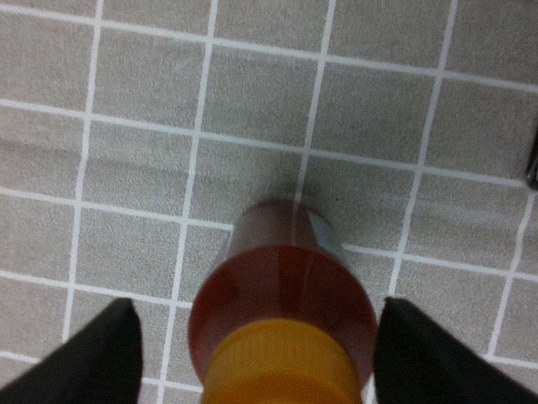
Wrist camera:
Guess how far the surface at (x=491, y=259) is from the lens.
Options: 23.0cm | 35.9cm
23.0cm
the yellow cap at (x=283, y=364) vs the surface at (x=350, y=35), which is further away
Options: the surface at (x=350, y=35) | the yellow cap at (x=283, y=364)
the surface at (x=350, y=35)
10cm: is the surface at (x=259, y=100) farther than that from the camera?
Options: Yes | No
Yes
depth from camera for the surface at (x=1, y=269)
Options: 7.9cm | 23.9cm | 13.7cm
23.9cm
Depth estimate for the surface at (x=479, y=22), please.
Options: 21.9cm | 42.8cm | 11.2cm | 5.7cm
21.9cm
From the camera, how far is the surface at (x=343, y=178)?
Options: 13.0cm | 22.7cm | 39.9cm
22.7cm
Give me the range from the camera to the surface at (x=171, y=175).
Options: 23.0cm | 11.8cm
23.0cm
